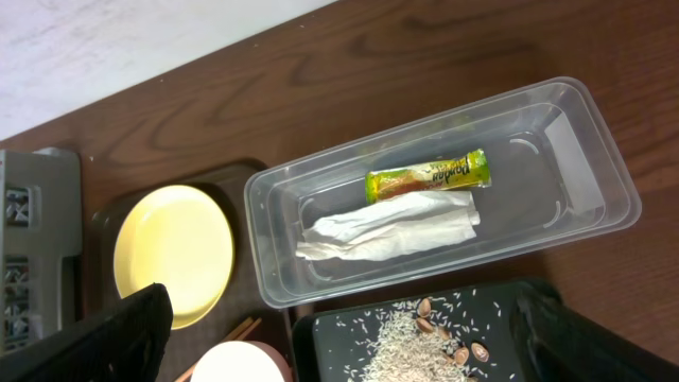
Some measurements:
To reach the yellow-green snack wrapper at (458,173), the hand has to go right.
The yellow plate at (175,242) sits 43.9 cm from the gripper's fingertips.
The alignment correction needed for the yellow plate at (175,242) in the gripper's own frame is 22.4 cm left and 19.1 cm down.
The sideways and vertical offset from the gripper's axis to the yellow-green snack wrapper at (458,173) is 12.7 cm right and 6.4 cm down.
